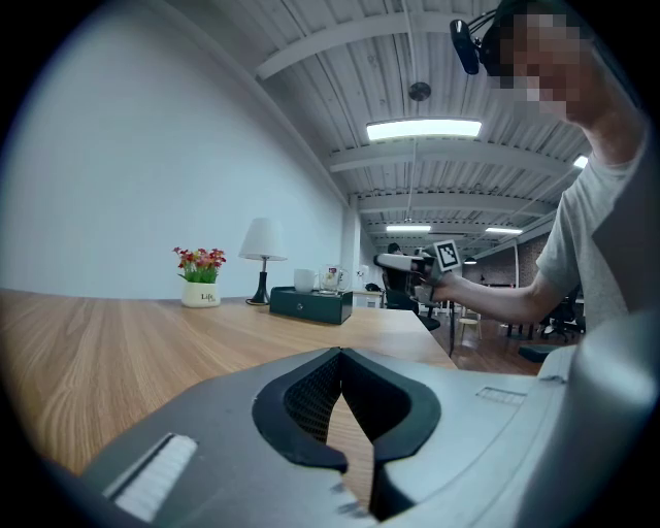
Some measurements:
<question>I want to know how far the mug at [305, 279] is from the camera. Round it. Answer in a sentence.</question>
<answer>The mug at [305, 279] lies at roughly 53 cm from the camera.</answer>
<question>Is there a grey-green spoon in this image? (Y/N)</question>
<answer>N</answer>
